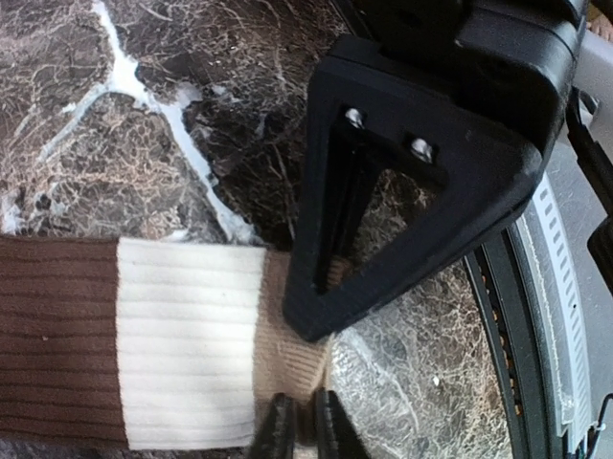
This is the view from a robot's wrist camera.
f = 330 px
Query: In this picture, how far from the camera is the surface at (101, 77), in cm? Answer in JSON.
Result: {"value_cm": 9.9}
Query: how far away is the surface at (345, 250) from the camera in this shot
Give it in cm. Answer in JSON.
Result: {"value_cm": 10.9}
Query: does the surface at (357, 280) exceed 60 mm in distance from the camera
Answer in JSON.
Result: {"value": true}
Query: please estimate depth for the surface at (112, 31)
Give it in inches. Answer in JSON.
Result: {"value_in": 4.0}
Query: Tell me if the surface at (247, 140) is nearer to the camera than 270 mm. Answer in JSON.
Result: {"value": true}
